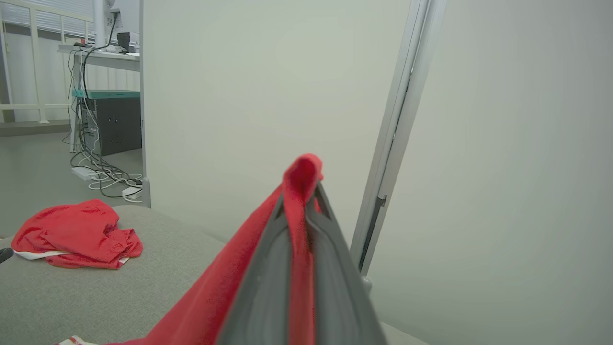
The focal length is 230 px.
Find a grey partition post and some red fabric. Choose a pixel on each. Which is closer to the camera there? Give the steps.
Grey partition post: at (396, 138), depth ≈ 56.1 cm
Red fabric: at (75, 229), depth ≈ 43.2 cm
Compare the depths: 43.2 < 56.1
Answer: red fabric
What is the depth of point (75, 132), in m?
1.741
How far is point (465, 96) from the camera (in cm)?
47.6
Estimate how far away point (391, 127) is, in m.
0.561
